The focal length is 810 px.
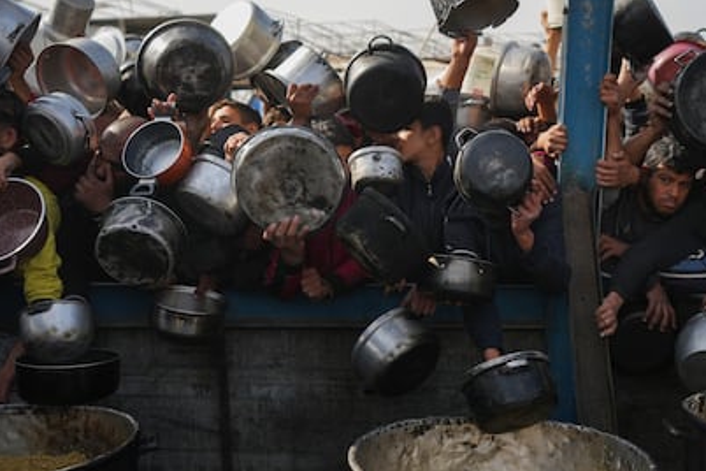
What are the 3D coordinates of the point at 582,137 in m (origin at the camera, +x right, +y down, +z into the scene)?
(1.02, -0.44, 3.54)

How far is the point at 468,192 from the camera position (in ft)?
10.5

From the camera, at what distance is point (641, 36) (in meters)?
3.98

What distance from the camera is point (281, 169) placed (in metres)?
3.40

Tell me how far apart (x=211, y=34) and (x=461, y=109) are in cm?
156

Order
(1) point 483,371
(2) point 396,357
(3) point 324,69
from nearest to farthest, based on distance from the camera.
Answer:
(1) point 483,371 → (2) point 396,357 → (3) point 324,69

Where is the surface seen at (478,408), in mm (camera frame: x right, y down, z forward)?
(443, 609, 2817)

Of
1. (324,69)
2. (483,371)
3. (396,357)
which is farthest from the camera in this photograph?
(324,69)

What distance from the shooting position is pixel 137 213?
11.4ft

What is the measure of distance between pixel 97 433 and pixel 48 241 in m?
0.86

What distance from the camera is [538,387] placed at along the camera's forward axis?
2.78 meters

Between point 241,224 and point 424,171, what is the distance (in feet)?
2.95

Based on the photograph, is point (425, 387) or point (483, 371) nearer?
point (483, 371)

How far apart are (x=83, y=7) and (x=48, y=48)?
1.02 metres

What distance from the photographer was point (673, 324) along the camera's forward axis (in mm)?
3481

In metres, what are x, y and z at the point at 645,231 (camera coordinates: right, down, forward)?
(1.34, -0.02, 3.63)

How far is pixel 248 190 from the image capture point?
3.39 m

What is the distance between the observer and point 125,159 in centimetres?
389

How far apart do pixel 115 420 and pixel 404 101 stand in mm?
1876

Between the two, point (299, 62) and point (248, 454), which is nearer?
point (248, 454)

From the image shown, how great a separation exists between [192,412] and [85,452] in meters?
0.57

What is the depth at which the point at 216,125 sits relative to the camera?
4.61 meters

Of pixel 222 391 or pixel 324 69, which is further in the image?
pixel 324 69
